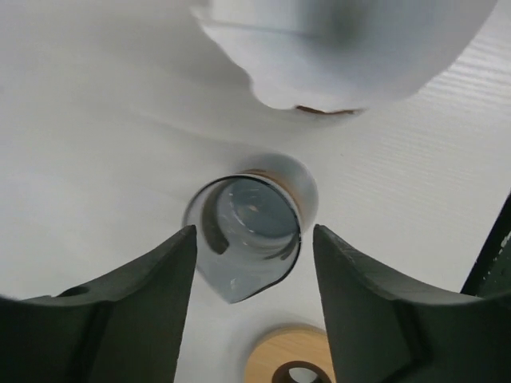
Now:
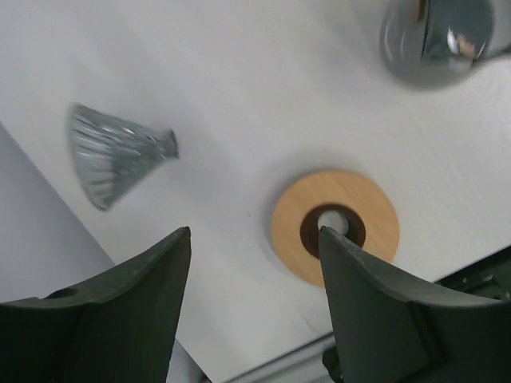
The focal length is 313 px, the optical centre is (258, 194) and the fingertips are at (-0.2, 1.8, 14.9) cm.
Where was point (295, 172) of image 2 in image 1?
[254, 338]
